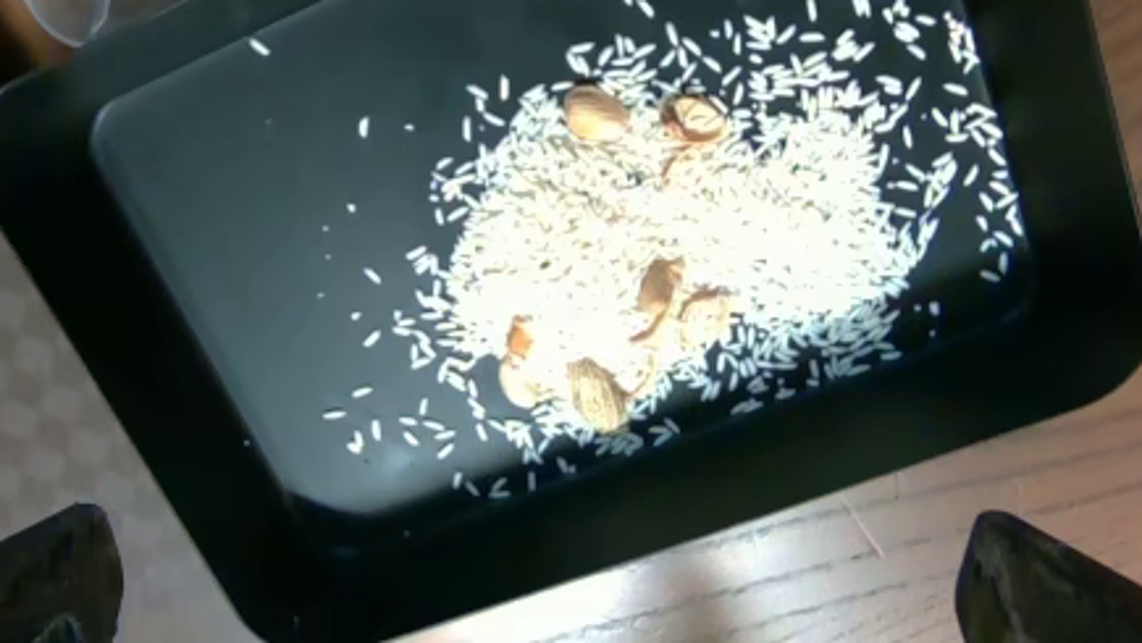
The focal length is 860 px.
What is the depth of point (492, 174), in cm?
25.0
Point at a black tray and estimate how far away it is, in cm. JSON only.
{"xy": [90, 171], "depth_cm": 25.3}
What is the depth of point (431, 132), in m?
0.248
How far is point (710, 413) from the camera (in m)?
0.271
